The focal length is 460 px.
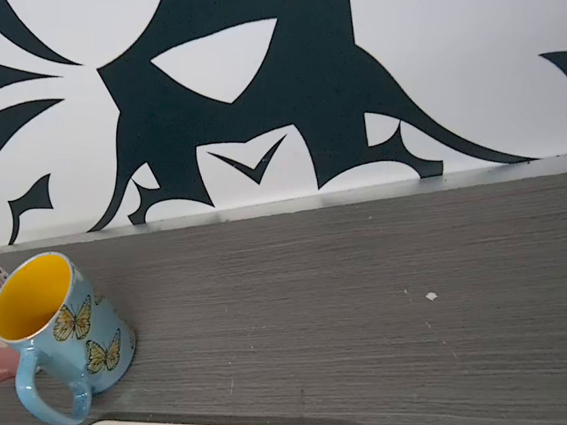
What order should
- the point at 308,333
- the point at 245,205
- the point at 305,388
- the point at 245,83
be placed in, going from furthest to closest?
the point at 245,205 > the point at 245,83 > the point at 308,333 > the point at 305,388

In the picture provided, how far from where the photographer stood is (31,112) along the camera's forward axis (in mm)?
468

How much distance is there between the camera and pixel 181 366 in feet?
1.335

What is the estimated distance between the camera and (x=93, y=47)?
420 mm

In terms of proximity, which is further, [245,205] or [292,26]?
[245,205]

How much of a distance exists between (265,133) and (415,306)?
0.211 metres

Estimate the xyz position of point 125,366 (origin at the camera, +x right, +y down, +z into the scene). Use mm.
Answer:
(-153, 138, 405)

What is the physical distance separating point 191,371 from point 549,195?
33.5 centimetres

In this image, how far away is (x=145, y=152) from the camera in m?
0.500

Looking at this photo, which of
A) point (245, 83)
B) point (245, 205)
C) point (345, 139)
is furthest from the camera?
point (245, 205)

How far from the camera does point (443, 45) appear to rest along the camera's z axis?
0.415 meters

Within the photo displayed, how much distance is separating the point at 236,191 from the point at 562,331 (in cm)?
32.3

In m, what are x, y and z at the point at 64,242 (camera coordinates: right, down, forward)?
(-0.305, 0.038, 0.591)

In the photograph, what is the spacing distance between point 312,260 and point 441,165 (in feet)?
0.507

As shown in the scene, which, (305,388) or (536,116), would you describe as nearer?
(305,388)

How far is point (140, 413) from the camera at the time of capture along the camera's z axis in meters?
0.385

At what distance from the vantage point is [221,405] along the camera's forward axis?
373mm

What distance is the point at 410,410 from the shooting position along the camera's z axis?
34.0 centimetres

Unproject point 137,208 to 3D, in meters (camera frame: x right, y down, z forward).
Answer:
(-0.187, -0.005, 0.559)

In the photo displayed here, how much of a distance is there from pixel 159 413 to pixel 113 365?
61 mm

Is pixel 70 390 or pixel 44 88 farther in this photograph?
pixel 44 88

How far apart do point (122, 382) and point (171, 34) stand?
303mm

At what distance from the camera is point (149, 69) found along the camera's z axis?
43.5 centimetres
